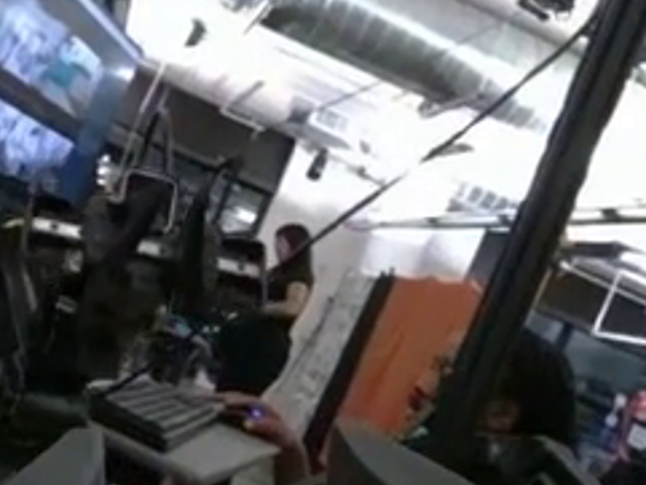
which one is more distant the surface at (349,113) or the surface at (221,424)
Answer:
The surface at (349,113).
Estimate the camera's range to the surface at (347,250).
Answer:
5.80 metres.
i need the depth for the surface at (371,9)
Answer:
4.50 metres.
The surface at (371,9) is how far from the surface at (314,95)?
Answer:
1.07 metres.
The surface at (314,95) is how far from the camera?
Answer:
5.49 metres.
